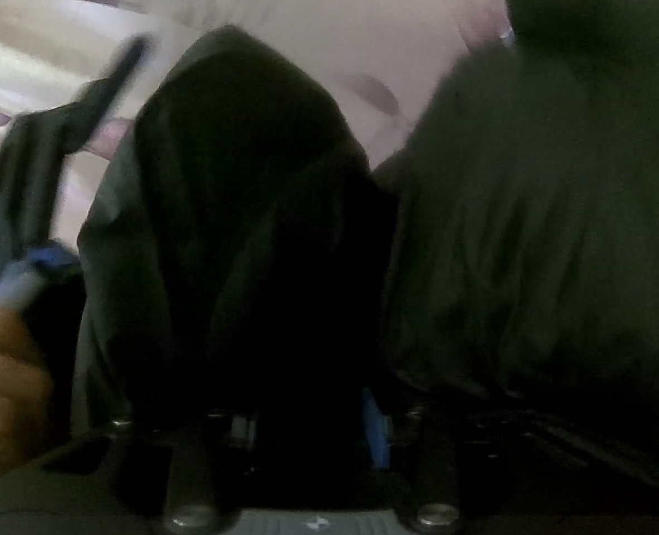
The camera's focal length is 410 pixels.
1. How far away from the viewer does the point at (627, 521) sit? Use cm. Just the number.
4.5
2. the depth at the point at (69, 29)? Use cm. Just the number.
42.3
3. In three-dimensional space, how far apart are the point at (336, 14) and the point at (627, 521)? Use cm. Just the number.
47.7
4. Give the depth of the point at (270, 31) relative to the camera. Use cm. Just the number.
42.4
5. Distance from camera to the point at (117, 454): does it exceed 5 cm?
yep
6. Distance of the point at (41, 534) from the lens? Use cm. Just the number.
4.1
